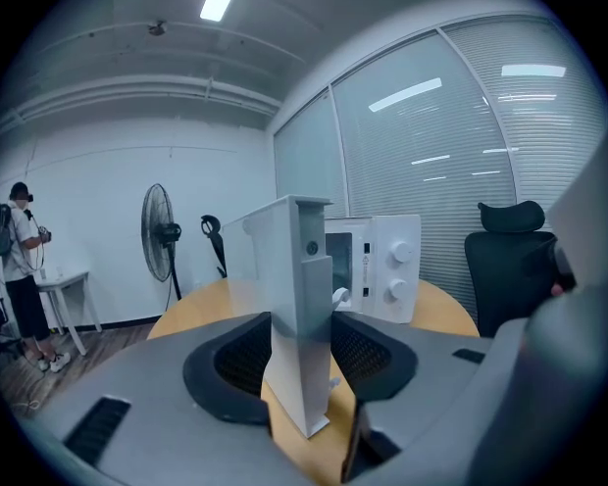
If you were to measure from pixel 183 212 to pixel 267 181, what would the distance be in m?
1.20

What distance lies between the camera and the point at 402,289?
10.27 inches

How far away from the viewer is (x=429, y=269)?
2.462 ft

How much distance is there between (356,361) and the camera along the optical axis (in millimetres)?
67

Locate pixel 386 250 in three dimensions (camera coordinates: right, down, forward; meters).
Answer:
(0.164, 0.015, 0.272)

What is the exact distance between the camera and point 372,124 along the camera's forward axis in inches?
34.00

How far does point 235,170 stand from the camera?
70.75 inches

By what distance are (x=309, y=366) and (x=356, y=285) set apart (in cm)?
26.3

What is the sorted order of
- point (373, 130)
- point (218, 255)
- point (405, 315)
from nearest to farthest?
1. point (405, 315)
2. point (373, 130)
3. point (218, 255)

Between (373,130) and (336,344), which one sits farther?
(373,130)

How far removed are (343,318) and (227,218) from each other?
1979 millimetres

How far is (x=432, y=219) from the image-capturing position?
0.71m

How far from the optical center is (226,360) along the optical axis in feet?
0.16

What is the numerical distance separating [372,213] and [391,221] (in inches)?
32.61

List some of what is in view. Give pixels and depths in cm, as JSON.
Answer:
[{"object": "open microwave door", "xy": [303, 274], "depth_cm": 8.2}]

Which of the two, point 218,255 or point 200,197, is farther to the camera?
point 200,197

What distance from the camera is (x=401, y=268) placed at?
26.8cm

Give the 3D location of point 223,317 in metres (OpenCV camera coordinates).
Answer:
(-0.231, 0.218, 0.368)
